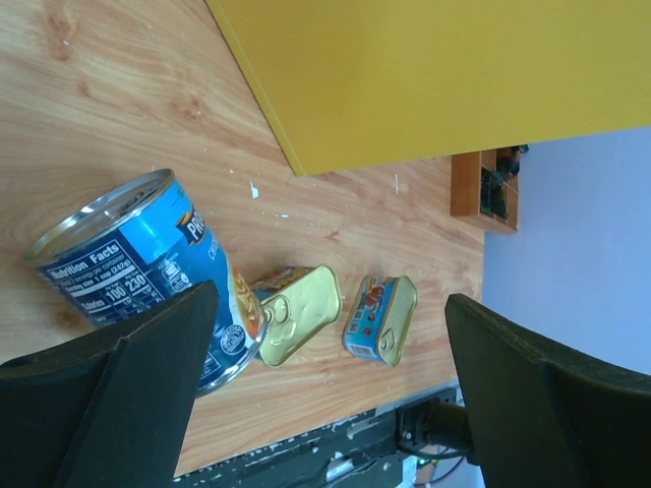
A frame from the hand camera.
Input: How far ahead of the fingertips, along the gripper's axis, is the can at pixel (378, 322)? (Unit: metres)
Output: about 0.133 metres
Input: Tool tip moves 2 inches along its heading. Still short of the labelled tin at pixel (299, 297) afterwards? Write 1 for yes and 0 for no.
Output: 1
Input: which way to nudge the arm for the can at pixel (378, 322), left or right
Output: right
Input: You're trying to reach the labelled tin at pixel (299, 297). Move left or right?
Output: left
